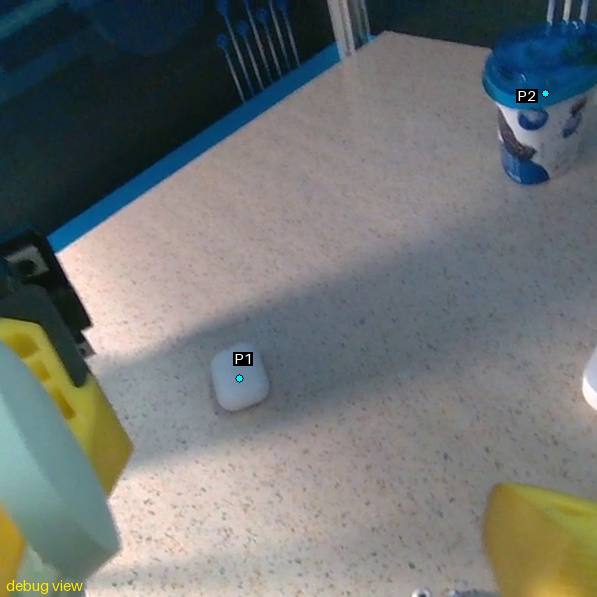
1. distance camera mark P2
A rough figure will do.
As far as I can tell, mark P2 is 16in from the camera.
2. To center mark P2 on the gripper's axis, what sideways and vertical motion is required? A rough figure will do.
To center mark P2 on the tool axis, the gripper moves 9in right and 2in up.
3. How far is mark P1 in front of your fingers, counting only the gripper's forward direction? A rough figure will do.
The approach-axis offset between the TCP and mark P1 is 11in.
